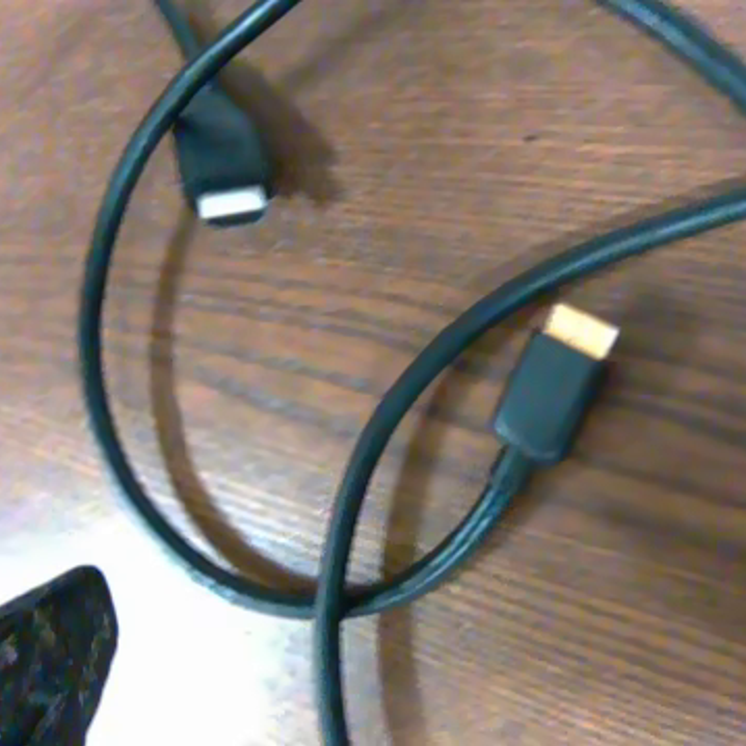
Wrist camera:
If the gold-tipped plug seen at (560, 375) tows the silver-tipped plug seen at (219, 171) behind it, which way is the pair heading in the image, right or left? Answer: Right
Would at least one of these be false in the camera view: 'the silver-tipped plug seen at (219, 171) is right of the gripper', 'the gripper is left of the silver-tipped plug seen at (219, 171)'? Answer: Yes
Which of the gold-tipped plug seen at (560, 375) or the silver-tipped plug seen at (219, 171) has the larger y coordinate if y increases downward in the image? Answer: The gold-tipped plug
